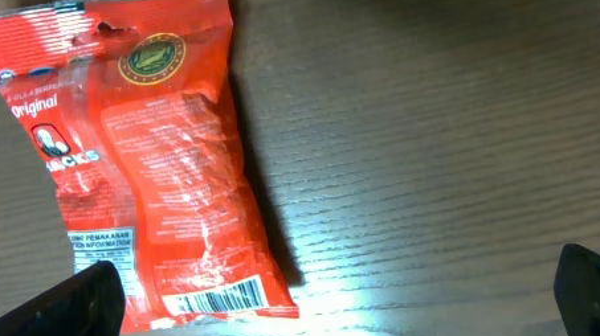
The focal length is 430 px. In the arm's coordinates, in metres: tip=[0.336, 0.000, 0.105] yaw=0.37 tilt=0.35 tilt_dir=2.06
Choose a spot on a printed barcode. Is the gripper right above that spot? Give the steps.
Printed barcode: at (236, 296)
Where the gripper would land: (340, 185)
Error right in the picture ≈ -0.046 m
Error up in the picture ≈ -0.046 m
Picture right, in the arm's axes = (cos(yaw), sin(yaw)) = (cos(0.37), sin(0.37)) = (0.932, 0.362)
Picture up, in the arm's axes = (-sin(yaw), cos(yaw)) = (-0.362, 0.932)
Move = error right * picture right + error up * picture up = -0.046 * (0.932, 0.362) + (-0.046) * (-0.362, 0.932) = (-0.026, -0.060) m
New position = tip + move = (0.336, 0.000) + (-0.026, -0.060) = (0.310, -0.060) m
Length of the move = sqrt((-0.026)^2 + (-0.060)^2) = 0.065 m
Lined up (within 0.02 m)? 0.065 >= 0.02, so no
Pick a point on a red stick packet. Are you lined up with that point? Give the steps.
Red stick packet: at (107, 65)
Where the gripper would land: (340, 185)
Error right in the picture ≈ -0.098 m
Error up in the picture ≈ 0.056 m
Picture right, in the arm's axes = (cos(yaw), sin(yaw)) = (cos(0.37), sin(0.37)) = (0.932, 0.362)
Picture up, in the arm's axes = (-sin(yaw), cos(yaw)) = (-0.362, 0.932)
Move = error right * picture right + error up * picture up = -0.098 * (0.932, 0.362) + 0.056 * (-0.362, 0.932) = (-0.112, 0.017) m
New position = tip + move = (0.336, 0.000) + (-0.112, 0.017) = (0.224, 0.017) m
Length of the move = sqrt((-0.112)^2 + 0.017^2) = 0.113 m
Lined up (within 0.02 m)? 0.113 >= 0.02, so no
